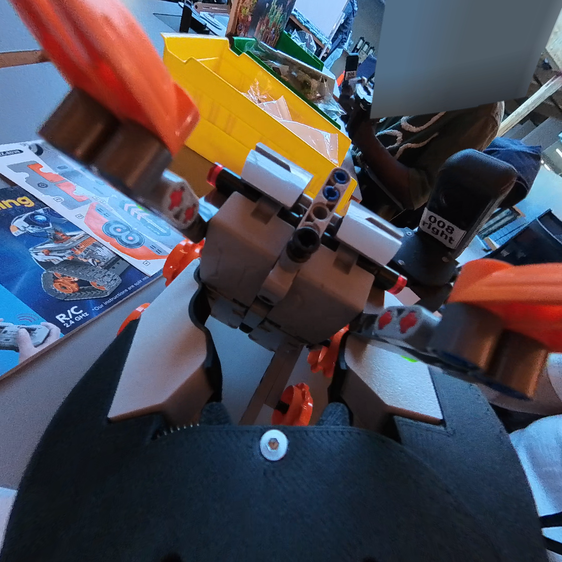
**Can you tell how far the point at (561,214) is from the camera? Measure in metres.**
3.585 metres

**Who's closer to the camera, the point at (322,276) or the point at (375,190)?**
the point at (322,276)

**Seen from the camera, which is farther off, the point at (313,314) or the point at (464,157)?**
the point at (464,157)

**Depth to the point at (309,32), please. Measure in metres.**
2.671 metres

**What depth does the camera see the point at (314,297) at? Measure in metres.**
0.084 metres

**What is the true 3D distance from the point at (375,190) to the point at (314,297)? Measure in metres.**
0.904 metres

